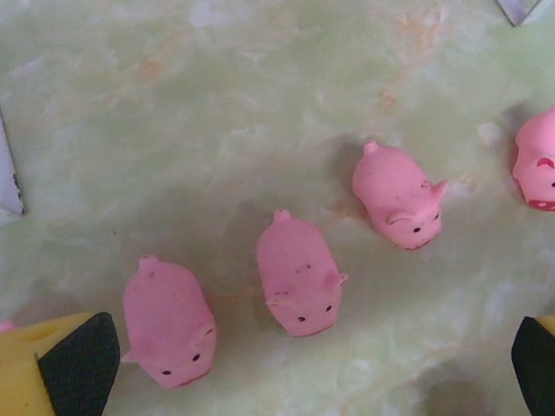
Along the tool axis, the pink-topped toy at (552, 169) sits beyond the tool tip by 10.7 cm.
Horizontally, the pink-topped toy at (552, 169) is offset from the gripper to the right.
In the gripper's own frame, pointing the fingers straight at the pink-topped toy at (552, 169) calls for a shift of 10.5 cm to the right and 2.4 cm down.
